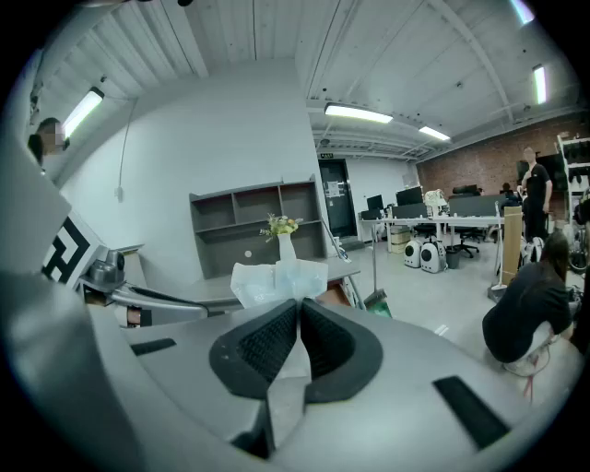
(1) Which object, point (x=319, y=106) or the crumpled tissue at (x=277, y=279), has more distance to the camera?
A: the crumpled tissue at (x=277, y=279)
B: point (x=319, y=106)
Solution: B
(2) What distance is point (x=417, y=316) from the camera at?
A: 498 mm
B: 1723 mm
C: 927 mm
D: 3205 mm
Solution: C
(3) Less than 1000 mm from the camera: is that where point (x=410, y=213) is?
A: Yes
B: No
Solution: B
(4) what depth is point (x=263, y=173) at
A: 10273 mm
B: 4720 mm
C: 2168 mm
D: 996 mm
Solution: D
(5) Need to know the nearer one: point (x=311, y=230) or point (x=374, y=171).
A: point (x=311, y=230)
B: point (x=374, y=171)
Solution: A
